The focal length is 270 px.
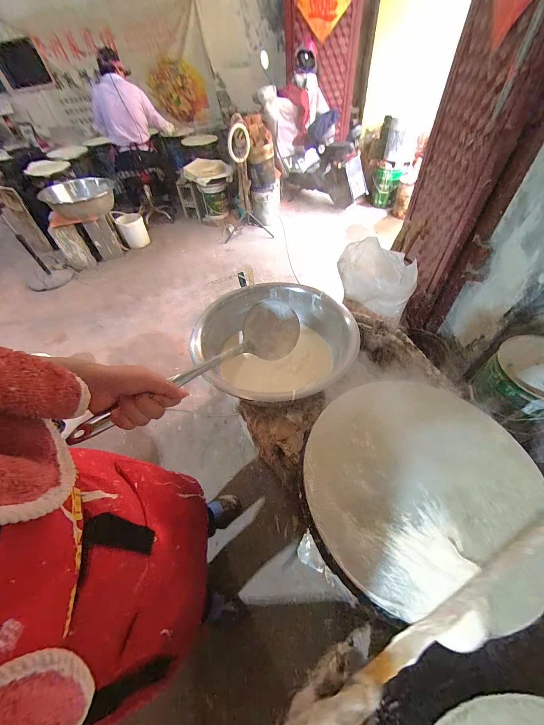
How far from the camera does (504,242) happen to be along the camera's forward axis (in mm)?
1200

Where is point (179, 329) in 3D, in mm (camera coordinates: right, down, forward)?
(-760, -273, 2221)

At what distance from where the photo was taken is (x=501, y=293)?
1.260 meters

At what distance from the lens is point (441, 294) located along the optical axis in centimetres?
159.8

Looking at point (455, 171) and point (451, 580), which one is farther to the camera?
point (455, 171)

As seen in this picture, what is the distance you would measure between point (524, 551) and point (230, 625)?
114.0cm

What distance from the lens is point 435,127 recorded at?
1.526m

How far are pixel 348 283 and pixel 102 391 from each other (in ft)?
3.757

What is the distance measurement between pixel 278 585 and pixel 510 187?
1876 millimetres

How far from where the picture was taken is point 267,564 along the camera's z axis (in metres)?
1.109

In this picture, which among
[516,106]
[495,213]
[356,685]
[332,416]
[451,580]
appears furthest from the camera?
[495,213]

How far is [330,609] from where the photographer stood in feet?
3.304

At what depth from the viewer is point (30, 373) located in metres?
0.205

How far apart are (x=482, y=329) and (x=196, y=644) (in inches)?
73.44

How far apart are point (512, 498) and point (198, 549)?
0.676m

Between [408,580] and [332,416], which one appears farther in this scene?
[332,416]

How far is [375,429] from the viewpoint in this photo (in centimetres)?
50.6

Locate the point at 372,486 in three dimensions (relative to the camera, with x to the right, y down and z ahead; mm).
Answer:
(166, 205, 447)

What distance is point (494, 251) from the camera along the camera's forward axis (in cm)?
125.7

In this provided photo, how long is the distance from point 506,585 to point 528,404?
2.737 ft

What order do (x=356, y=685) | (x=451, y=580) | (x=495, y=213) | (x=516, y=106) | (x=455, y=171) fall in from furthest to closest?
(x=455, y=171), (x=495, y=213), (x=516, y=106), (x=451, y=580), (x=356, y=685)

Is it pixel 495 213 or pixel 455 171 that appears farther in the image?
pixel 455 171

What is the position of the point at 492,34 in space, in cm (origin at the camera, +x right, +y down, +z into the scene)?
(94.4, -140.3, 115.6)
